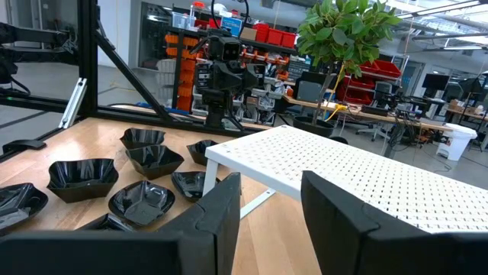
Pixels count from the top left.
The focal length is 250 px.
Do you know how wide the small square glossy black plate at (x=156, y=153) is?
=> 9.0 cm.
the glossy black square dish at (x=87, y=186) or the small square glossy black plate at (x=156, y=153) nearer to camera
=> The glossy black square dish.
